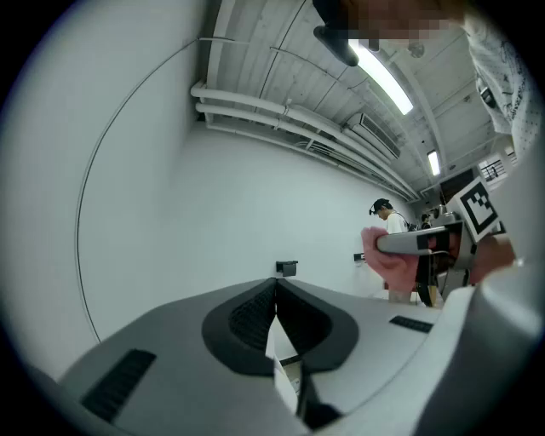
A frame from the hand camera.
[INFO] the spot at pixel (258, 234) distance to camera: 119 cm
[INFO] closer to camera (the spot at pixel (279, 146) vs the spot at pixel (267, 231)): the spot at pixel (267, 231)
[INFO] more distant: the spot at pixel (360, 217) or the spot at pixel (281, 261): the spot at pixel (360, 217)
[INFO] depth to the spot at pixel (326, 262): 135 cm
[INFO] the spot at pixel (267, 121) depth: 127 cm
